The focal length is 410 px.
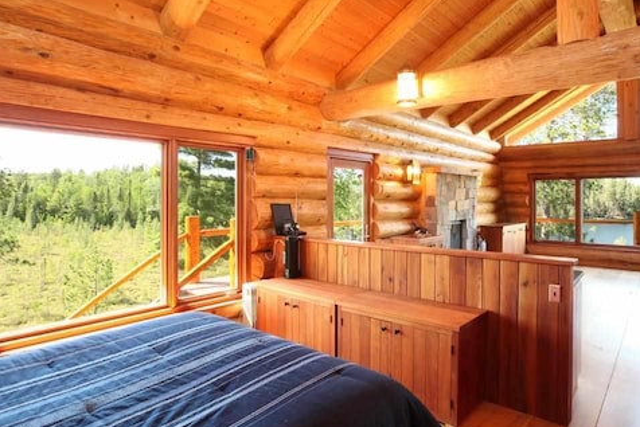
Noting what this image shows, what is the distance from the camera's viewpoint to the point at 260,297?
3.98 metres

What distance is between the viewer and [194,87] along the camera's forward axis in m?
3.50

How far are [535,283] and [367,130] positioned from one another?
318 centimetres

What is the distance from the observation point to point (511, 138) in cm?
910

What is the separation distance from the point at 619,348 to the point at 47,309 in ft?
16.3

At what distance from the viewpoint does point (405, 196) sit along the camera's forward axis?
618 centimetres

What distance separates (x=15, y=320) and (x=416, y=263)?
2908 mm

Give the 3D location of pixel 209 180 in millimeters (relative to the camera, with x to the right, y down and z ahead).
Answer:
(-1028, -317, 3870)

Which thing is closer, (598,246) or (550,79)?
(550,79)

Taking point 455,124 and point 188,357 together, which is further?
point 455,124

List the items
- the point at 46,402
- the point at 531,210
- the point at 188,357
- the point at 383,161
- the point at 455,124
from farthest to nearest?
1. the point at 531,210
2. the point at 455,124
3. the point at 383,161
4. the point at 188,357
5. the point at 46,402

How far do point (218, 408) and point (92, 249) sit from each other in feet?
7.34

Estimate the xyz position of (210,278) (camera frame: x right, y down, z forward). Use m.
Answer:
(-1.04, 0.62, 4.01)

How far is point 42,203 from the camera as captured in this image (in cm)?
294

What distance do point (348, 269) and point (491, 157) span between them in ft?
20.8

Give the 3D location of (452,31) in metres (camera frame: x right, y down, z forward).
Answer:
(1.66, -2.28, 4.89)

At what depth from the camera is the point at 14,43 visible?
259cm

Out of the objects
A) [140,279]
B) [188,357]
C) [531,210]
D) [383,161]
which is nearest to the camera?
[188,357]

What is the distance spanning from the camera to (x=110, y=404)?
5.11 feet

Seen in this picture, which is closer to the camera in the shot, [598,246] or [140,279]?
[140,279]

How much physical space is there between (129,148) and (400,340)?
257 centimetres

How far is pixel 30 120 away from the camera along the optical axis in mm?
2743

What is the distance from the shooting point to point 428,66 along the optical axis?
17.1 feet
